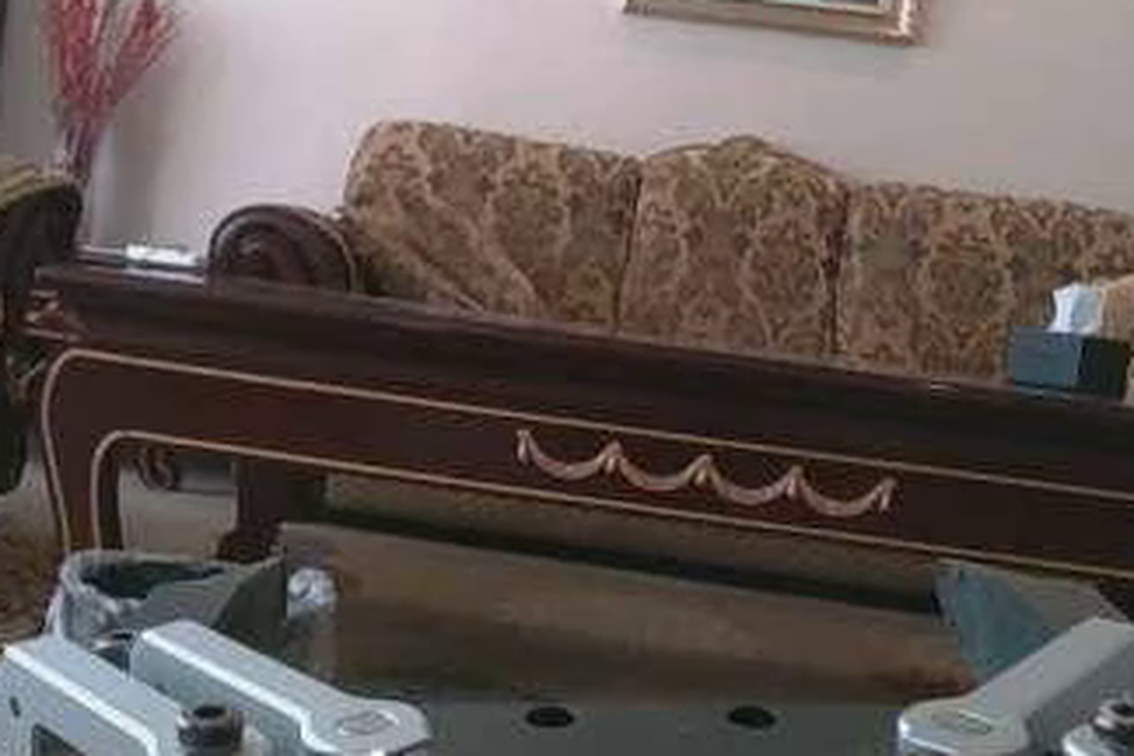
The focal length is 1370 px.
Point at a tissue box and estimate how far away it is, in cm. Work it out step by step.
Pixel: (1044, 358)
Edge pixels: (1005, 354), (1123, 369)
Apparent span = sqrt((1123 - 1005)**2 + (369 - 354)**2) = 119 px
Actual span ~ 15.8 cm
Distance = focal length * actual span / apparent span = 1370 * 15.8 / 119 = 181.9 cm
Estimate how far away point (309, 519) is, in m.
2.854
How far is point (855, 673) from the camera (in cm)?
217.1
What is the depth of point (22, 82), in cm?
387.7
